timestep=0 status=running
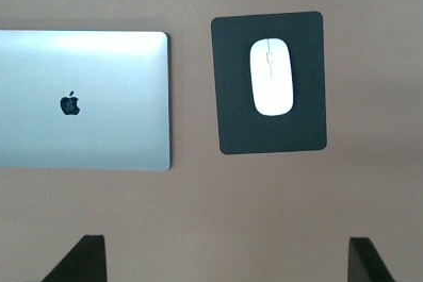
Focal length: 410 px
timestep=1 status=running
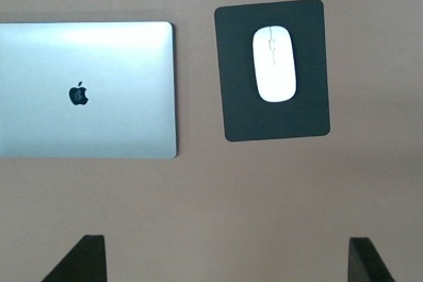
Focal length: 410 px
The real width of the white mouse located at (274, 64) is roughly 5.8 cm.
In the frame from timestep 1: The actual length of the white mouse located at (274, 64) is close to 11.0 cm.
